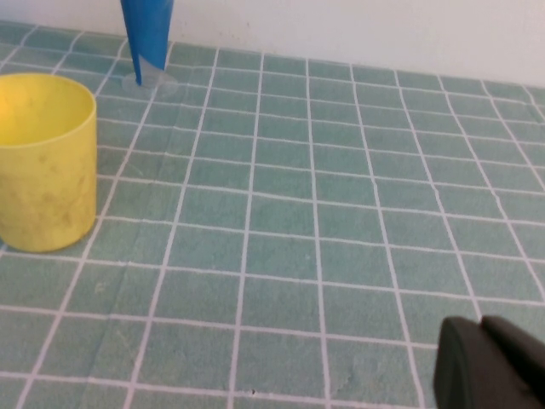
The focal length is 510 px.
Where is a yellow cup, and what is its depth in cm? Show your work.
Position in the image: (48, 111)
Opposite edges: (48, 75), (48, 250)
Size in pixels = 250 - 75 = 175 px
Actual size ~ 10.8 cm
Distance = focal length * actual size / size in pixels = 510 * 10.8 / 175 = 31.5 cm
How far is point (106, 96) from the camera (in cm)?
49.2
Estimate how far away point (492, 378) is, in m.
0.085
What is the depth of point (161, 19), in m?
0.470
